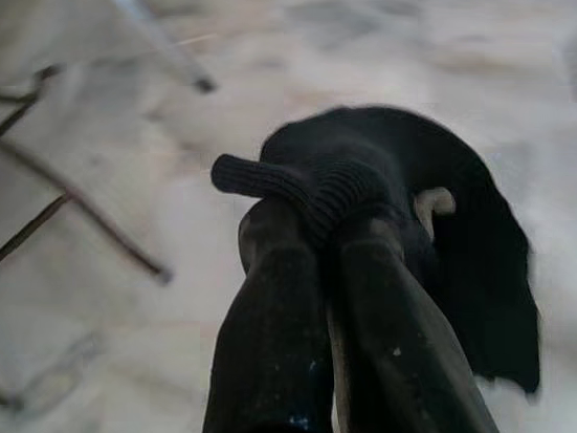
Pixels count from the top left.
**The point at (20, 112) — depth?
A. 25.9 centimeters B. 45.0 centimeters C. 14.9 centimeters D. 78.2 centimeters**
D. 78.2 centimeters

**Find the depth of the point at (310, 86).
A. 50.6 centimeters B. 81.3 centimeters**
B. 81.3 centimeters

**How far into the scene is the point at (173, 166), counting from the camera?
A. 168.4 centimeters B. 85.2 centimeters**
B. 85.2 centimeters

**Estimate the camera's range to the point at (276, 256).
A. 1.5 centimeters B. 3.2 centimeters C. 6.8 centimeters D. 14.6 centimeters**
C. 6.8 centimeters

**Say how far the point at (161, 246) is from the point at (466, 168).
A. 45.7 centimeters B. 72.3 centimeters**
B. 72.3 centimeters

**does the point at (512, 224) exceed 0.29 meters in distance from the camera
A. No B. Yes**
A. No

